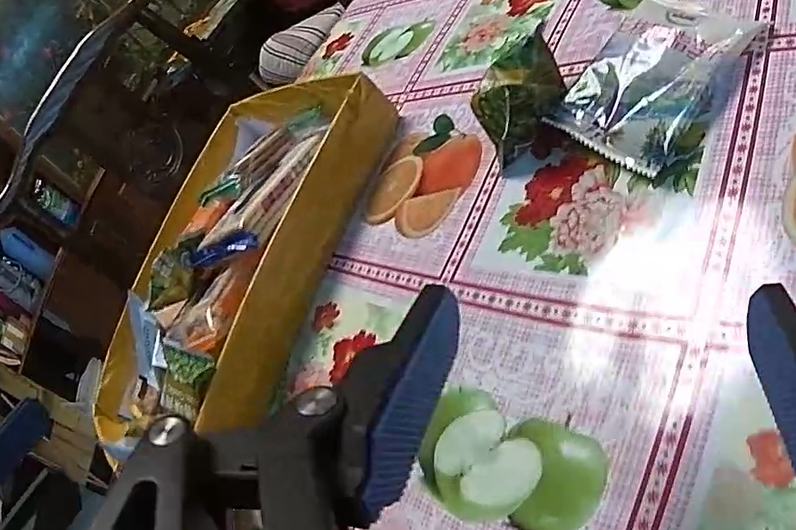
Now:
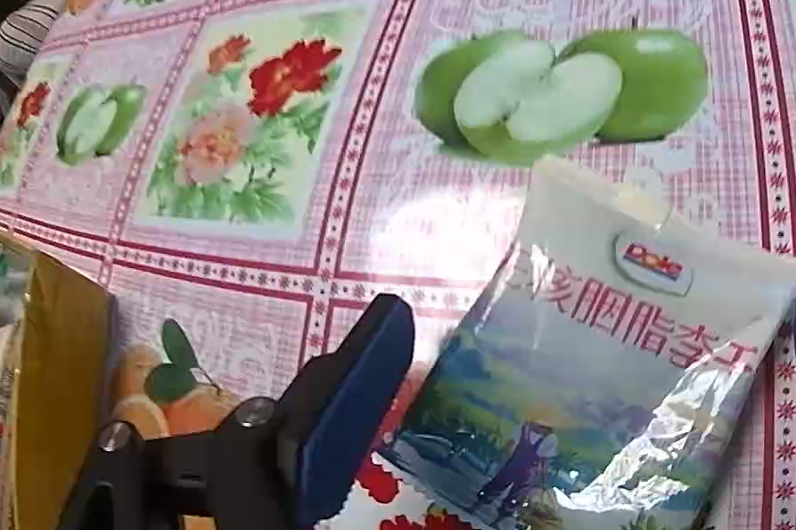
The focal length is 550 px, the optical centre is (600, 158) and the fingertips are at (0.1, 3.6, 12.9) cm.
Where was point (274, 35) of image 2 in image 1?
out of view
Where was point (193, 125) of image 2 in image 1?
[472, 29]
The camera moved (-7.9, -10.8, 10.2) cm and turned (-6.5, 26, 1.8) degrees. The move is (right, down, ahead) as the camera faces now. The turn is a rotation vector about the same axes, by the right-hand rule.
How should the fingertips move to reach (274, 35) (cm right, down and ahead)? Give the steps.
Same point in image 1: out of view, so can't triangulate
Depth ≈ 18.8 cm
Right of the camera ≈ -13.0 cm
Down from the camera ≈ -4.9 cm
Offset = (right, down, depth) − fingertips = (-13.0, -4.9, 18.8) − (0.1, 3.6, 12.9) = (-13.1, -8.5, 5.9) cm
Between the fingers? no
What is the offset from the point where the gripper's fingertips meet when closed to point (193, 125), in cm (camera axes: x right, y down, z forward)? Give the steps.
Same point in image 1: (472, 29)
Lens distortion: large, but it mostly cancels out here
Without the rotation = (472, 29) rotated by (6.5, -26, -1.8) degrees = (132, -74)
Disparity in y = -74 − 125 = -199 px
Pixels from centre = -74 − 158 = -232 px
Depth = (focal length × move down − pixels from centre × move ahead) / disparity = (550 × (-10.8) − (-232) × 10.2) / (-199) = (-5940 − (-2366.4)) / (-199) = -3573.6 / (-199) = 18.0 cm
Right of the camera ≈ -16.7 cm
Down from the camera ≈ -1.3 cm
Offset = (right, down, depth) − fingertips = (-16.7, -1.3, 18.0) − (0.1, 3.6, 12.9) = (-16.8, -4.9, 5.1) cm
Between the fingers? no
